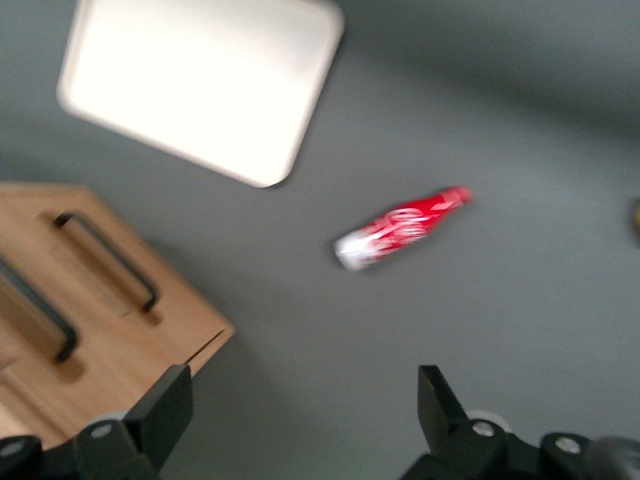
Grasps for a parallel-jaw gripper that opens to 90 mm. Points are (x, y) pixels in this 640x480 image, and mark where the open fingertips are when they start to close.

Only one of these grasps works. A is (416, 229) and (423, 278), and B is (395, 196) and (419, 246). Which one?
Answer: B

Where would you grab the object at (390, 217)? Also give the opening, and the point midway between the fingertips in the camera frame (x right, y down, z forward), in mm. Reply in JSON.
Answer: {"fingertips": [[390, 202], [414, 245]], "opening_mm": 72, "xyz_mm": [115, -24, 567]}

